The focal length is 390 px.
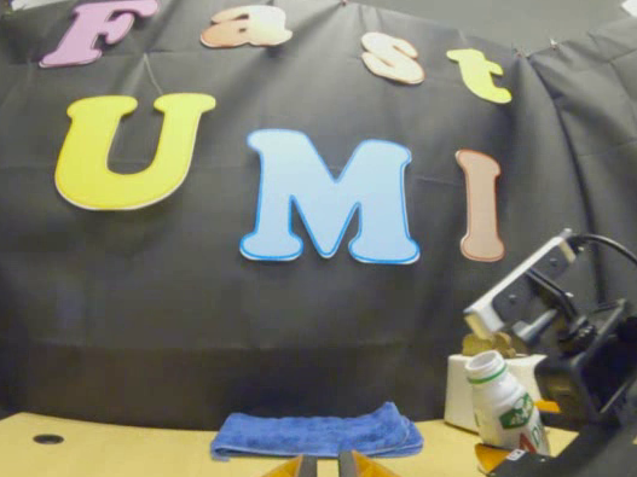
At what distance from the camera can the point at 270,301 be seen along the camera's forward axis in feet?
2.41

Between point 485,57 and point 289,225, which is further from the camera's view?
point 485,57

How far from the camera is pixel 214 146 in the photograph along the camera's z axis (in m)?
0.81

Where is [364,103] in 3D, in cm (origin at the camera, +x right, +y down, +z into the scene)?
(11.5, -39.7, 93.1)

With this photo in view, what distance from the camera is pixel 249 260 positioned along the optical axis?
749mm

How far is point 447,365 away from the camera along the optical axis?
0.78m

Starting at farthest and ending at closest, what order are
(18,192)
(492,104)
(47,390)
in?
(492,104)
(18,192)
(47,390)

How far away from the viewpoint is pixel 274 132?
0.85 metres

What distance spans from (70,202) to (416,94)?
908mm

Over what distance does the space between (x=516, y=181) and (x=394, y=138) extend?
1.219 ft

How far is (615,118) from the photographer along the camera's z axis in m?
0.81

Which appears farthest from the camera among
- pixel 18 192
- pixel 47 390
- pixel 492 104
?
pixel 492 104

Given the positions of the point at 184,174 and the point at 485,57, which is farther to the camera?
the point at 485,57

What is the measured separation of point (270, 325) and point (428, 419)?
0.43 metres

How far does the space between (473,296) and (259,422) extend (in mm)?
568

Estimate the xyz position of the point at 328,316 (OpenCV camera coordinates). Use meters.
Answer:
(0.019, 0.176, 0.748)

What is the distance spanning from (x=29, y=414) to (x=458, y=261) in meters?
1.07

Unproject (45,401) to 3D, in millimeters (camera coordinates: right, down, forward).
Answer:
(-584, 362, 594)

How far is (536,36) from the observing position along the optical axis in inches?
47.64

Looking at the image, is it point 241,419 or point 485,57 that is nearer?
point 241,419

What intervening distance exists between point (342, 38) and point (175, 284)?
35.38 inches

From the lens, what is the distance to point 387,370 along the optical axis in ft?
2.45

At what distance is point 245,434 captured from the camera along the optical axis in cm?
58.8
